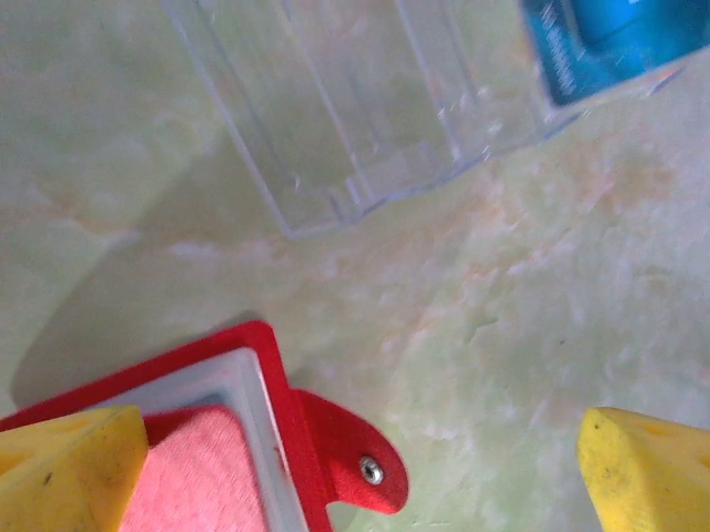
Q: the spot at x=375, y=106 or the spot at x=198, y=124 nearer to camera
A: The spot at x=198, y=124
Q: Looking at this photo, is the spot at x=93, y=93 or the spot at x=620, y=200 farther from where the picture was taken?
A: The spot at x=620, y=200
Q: What depth does the camera see the spot at x=20, y=305 at?
A: About 0.117 m
Q: Can you tell how far the spot at x=405, y=242 is from the camera?
A: About 0.198 m
Q: Depth of the spot at x=98, y=355 from the viewer?
A: About 0.127 m
Q: I'd like to know the distance between the spot at x=93, y=93 and the spot at x=20, y=305.
A: About 0.064 m
